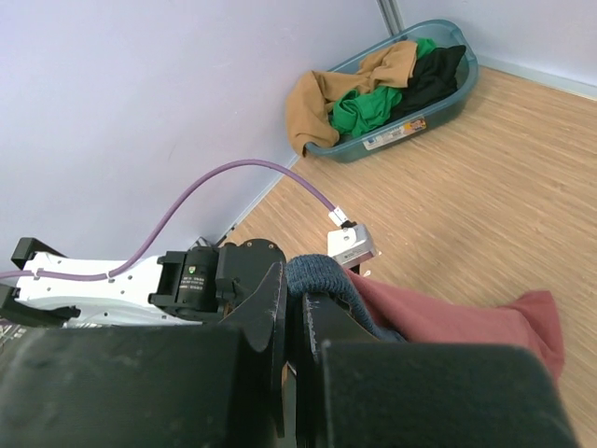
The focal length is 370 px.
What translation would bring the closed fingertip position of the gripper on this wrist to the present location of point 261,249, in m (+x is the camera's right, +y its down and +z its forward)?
(-0.035, 0.008, 0.217)

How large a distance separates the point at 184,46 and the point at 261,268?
51.9 centimetres

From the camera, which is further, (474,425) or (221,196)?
(221,196)

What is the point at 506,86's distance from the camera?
698mm

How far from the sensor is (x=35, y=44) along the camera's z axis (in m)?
0.556

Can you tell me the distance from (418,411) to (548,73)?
0.829m

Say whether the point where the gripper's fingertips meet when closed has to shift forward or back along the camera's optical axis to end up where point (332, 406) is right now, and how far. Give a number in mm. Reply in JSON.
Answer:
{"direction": "back", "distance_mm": 117}

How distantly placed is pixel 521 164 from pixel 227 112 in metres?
0.583

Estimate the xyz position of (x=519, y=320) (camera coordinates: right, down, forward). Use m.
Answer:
(0.295, 0.130, 0.487)

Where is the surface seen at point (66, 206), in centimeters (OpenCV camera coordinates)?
(-46.2, -3.4, 71.7)

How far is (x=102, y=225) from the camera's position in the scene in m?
0.780

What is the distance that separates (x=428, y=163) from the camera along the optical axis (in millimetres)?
711

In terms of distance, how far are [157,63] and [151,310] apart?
47.3 cm

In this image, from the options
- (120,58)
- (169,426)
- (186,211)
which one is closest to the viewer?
(169,426)

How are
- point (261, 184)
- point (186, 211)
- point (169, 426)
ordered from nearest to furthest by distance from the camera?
point (169, 426) → point (186, 211) → point (261, 184)

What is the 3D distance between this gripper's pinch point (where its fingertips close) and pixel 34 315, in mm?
449

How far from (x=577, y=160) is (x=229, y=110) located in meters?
0.653

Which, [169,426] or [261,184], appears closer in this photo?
[169,426]

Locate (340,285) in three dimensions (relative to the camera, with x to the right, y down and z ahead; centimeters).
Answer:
(1.3, 1.9, 11.5)

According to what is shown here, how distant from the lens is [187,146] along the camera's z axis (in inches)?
31.00

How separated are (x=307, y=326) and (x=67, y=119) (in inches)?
28.28

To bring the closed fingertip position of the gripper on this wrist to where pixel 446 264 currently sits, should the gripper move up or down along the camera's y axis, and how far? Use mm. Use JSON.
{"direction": "down", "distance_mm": 51}

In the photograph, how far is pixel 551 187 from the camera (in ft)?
1.906

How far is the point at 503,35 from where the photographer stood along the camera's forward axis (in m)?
0.682

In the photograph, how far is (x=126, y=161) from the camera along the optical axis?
0.732 meters

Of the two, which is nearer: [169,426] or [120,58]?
[169,426]

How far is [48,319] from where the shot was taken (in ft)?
1.517
